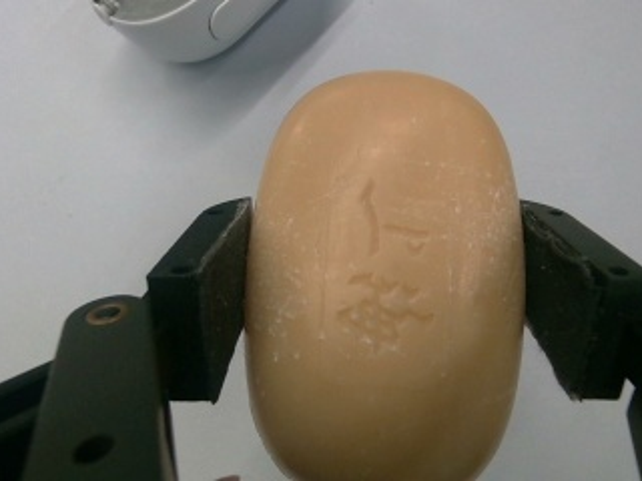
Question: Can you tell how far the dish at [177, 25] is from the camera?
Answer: 0.190 m

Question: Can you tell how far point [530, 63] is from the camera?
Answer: 0.209 m

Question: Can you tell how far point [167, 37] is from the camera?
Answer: 0.195 m

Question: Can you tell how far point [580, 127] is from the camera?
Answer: 0.195 m

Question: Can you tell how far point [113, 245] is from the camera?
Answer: 0.219 m

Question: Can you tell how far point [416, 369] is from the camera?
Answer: 0.071 m

